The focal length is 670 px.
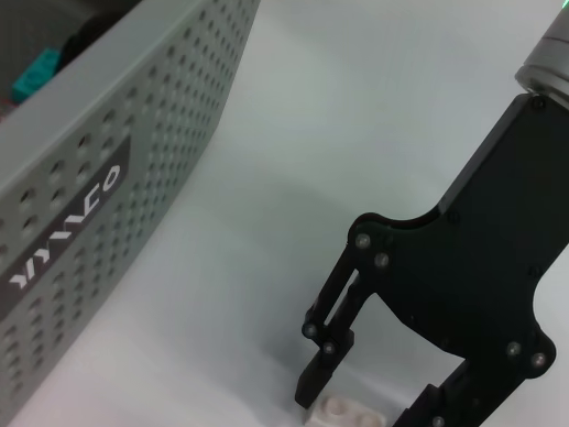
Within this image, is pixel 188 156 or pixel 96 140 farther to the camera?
pixel 188 156

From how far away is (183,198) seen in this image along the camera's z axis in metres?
0.32

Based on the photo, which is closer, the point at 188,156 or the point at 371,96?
the point at 188,156

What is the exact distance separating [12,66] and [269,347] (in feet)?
0.62

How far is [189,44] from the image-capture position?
20.5cm

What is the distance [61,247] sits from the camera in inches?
7.25

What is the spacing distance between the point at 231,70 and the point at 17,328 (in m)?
0.15

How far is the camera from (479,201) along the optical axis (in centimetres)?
20.1

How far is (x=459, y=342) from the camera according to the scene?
0.714ft

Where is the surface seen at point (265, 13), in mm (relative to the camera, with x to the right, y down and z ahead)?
(-12, -127, 428)

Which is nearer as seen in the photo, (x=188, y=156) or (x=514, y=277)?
(x=514, y=277)

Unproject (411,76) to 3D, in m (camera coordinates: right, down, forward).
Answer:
(0.082, -0.089, 0.433)

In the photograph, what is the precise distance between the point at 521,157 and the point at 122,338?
0.17 metres

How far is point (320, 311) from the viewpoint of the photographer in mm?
238

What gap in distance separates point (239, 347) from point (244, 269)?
1.54 inches

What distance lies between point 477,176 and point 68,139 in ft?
0.38

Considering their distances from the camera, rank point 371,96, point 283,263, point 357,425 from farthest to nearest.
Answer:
point 371,96 > point 283,263 > point 357,425

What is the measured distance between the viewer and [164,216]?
298 millimetres

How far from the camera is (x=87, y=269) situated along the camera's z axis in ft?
0.71

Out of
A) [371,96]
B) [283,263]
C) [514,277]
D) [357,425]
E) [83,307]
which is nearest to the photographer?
[514,277]

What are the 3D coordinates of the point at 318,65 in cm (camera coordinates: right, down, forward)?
(2.1, -9.1, 41.3)

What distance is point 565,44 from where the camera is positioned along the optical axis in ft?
0.61

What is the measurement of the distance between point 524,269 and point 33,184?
142 millimetres
